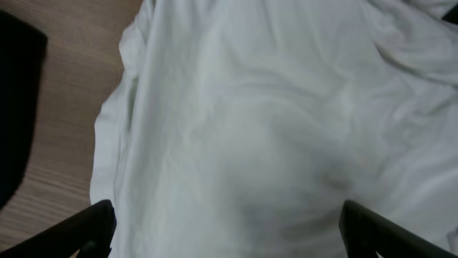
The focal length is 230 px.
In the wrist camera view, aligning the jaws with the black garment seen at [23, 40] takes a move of 7.6 in left and 2.1 in up.
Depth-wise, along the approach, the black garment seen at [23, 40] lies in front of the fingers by 6.3 in.
